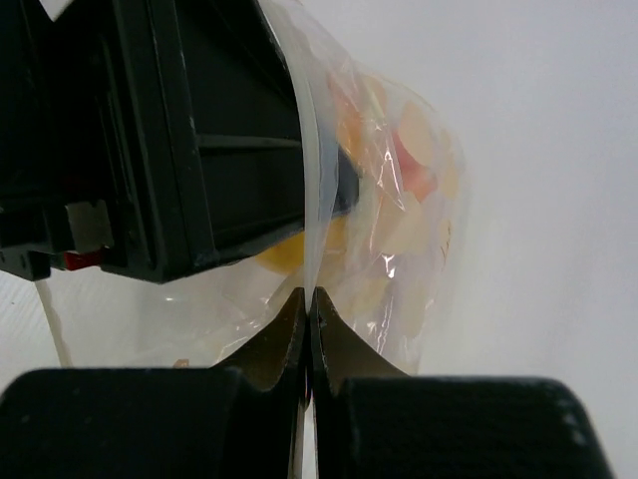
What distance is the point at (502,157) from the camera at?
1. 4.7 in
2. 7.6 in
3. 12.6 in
3
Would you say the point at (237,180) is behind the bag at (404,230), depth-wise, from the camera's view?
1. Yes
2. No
2
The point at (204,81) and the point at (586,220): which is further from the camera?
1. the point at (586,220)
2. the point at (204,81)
1
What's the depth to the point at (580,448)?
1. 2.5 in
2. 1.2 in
2
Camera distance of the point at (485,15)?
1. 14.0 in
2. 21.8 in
1
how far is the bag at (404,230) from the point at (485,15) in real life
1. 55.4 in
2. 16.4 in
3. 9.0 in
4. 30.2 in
3
